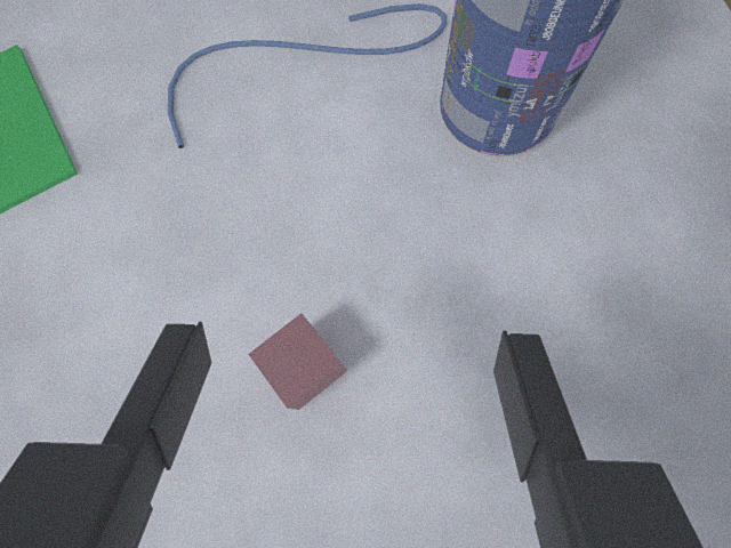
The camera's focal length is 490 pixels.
> how much distance between gripper fingers and the can
Measure in millimetres. No need to be exact. Answer in a sentence.
The distance separating the can from the fingertips is 144 mm.
> How far is the block located at column 297, row 363 from where the fingertips are? Measure in millimetres. No need to be exact. Reply in plain English.
Distance from the fingertips to the block located at column 297, row 363: 93 mm.
> how much distance between gripper fingers and the point at column 240, row 65
Measure in millimetres. No need to be exact. Answer in a sentence.
From the end effector fingertips to the point at column 240, row 65 it is 235 mm.
> Is the point at column 506, row 17 left or right of the robot hand? Answer in a sentence.
For alignment with the point at column 506, row 17, the direction of travel is right.
> tcp to the point at column 240, row 184 along the approach axis, how far
Measure in millimetres. No need to be exact. Answer in a sentence.
Depth-wise, along the approach, the point at column 240, row 184 lies in front of the fingers by 158 mm.
> Robot, how far forward along the gripper's axis is the point at column 506, row 17 from your fingertips? Measure in millimetres. No need to be exact. Answer in a sentence.
For the fingertips to be even with the point at column 506, row 17, the arm must advance 112 mm.
> What's the horizontal offset of the point at column 240, row 184 from the tool tip in this view? Measure in millimetres. No need to be exact. Answer in a sentence.
The side offset from the fingertips to the point at column 240, row 184 works out to 71 mm left.
